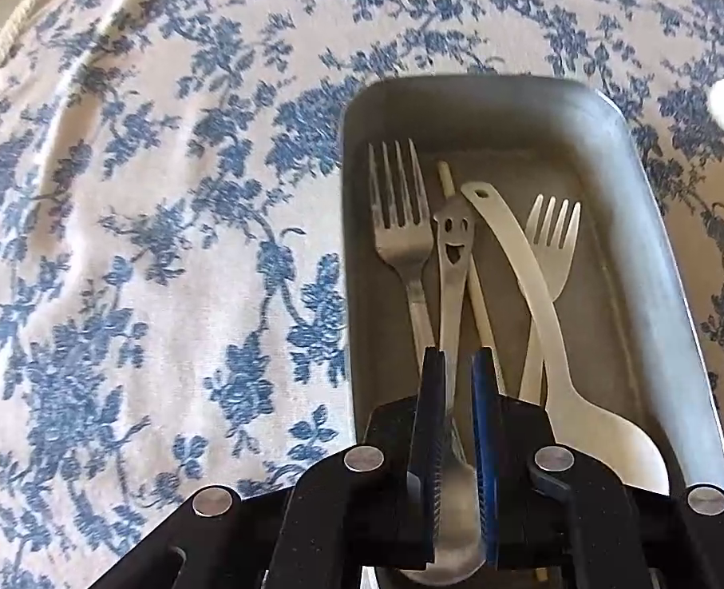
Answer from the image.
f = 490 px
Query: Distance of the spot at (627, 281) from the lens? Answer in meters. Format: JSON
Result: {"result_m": 0.194}
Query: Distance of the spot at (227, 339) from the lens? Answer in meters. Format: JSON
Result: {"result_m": 0.212}
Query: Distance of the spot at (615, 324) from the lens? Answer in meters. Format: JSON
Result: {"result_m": 0.201}
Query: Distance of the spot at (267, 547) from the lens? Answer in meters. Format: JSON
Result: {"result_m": 0.078}
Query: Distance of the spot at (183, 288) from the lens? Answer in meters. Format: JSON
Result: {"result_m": 0.223}
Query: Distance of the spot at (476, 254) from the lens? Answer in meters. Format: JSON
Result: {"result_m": 0.218}
